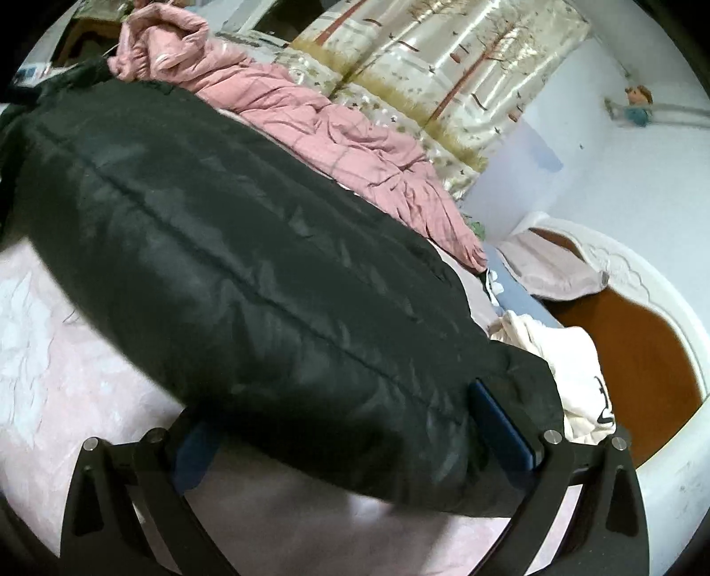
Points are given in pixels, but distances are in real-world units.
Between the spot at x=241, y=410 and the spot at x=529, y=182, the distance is 171.5 cm.
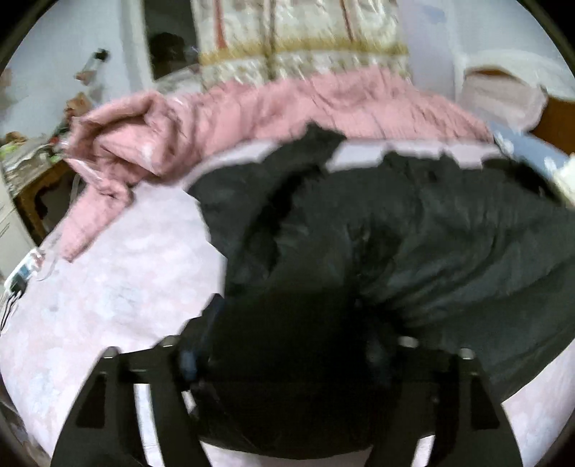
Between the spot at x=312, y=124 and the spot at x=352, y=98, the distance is 28.1 cm.
